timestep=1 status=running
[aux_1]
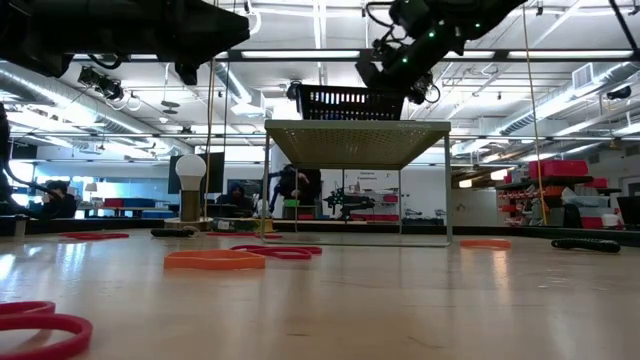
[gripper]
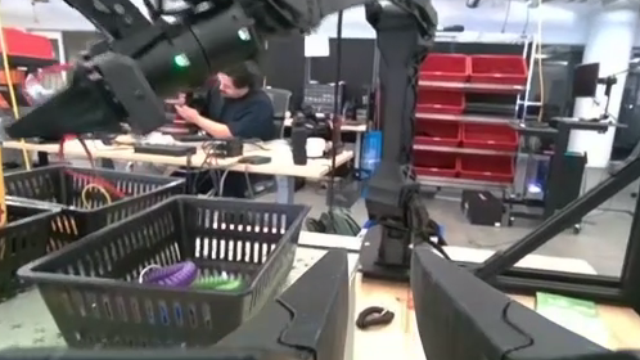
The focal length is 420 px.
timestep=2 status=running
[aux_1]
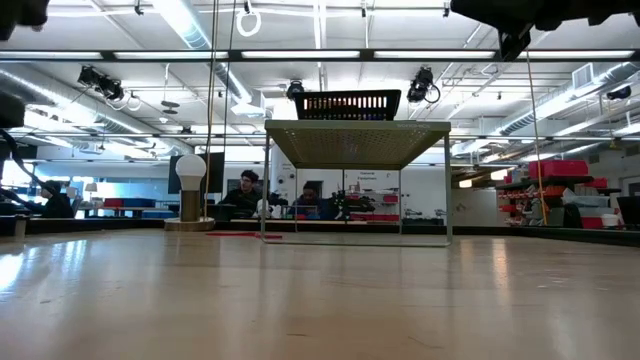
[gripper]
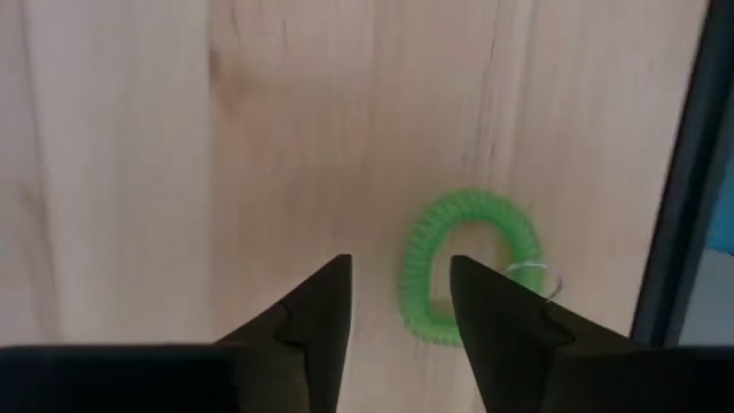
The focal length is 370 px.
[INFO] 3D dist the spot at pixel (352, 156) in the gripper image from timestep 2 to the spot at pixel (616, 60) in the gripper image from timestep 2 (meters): 0.09
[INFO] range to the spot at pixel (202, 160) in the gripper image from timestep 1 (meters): 2.06
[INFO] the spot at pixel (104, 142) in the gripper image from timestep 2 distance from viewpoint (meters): 0.11
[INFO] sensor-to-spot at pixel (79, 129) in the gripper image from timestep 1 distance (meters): 0.34
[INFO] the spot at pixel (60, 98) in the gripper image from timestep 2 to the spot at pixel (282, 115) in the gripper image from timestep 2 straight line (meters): 0.06
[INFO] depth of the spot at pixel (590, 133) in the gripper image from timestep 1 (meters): 3.70
